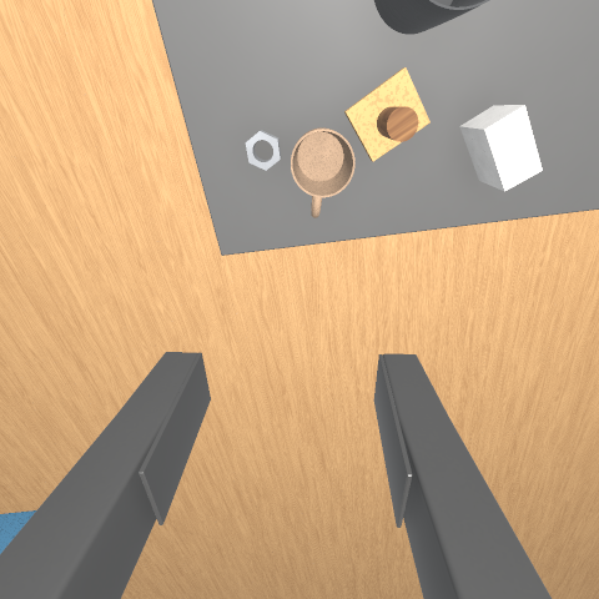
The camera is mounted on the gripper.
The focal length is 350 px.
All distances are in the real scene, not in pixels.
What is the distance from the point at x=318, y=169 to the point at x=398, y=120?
Around 4.6 in.
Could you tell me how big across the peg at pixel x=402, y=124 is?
Around 1.3 in.
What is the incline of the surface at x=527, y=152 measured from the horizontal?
Around 0 degrees.
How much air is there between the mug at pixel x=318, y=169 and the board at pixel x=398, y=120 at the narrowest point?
Around 0.7 in.
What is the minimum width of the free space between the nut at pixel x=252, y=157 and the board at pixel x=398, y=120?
Around 3.3 in.
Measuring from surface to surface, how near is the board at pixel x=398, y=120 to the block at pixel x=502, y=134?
Around 1.7 in.
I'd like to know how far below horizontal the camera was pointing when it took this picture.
Around 61 degrees.
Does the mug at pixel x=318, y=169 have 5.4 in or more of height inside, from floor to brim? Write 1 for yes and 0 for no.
0
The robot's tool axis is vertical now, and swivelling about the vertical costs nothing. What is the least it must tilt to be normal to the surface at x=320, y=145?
Around 0 degrees.
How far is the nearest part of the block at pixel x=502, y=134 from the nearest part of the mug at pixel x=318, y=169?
Around 5.5 in.
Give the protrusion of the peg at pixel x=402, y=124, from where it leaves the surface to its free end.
Around 2.3 in.
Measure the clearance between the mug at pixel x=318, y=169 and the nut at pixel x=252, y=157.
Around 0.7 in.
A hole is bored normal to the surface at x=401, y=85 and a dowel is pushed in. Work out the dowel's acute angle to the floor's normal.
Around 0 degrees.
